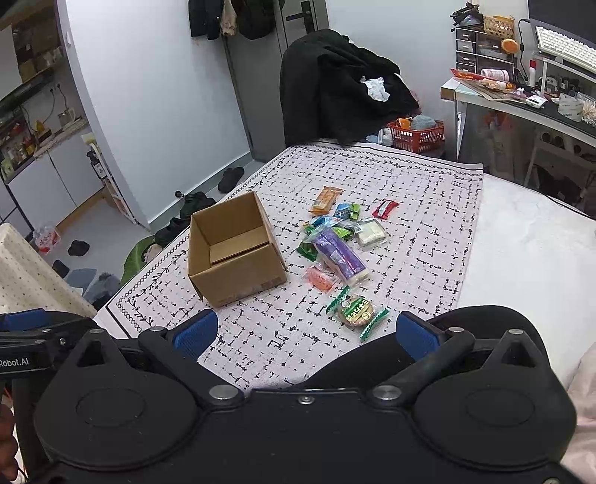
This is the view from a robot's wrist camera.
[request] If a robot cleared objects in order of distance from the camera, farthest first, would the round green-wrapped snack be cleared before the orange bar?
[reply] No
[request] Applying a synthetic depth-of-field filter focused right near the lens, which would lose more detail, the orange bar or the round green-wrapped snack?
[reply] The orange bar
